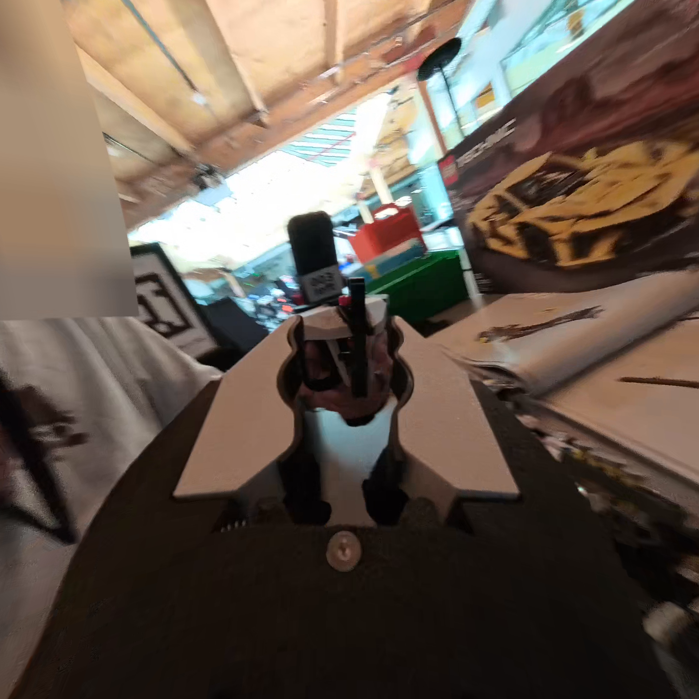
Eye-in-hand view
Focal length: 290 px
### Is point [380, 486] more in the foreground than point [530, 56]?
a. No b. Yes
b.

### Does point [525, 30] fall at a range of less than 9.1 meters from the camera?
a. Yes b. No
a.

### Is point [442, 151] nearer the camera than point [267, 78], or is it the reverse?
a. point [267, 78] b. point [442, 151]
a.

